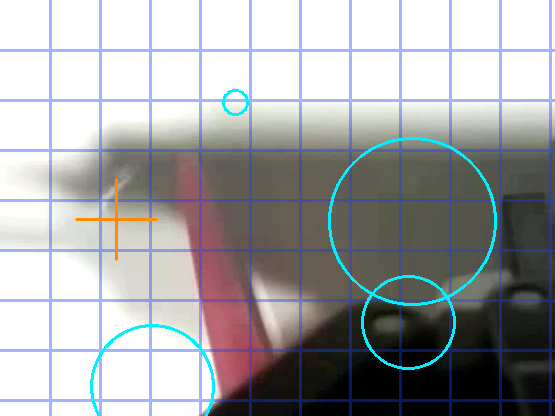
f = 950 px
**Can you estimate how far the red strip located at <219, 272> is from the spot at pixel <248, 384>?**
~3.2 inches

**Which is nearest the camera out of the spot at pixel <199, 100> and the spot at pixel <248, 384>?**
The spot at pixel <248, 384>, I think.

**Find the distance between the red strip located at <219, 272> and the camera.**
I'd say 7.6 inches.

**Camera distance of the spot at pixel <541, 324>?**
The spot at pixel <541, 324> sits about 4.7 inches away.

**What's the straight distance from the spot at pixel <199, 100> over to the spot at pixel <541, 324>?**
That's roughly 3.5 inches.

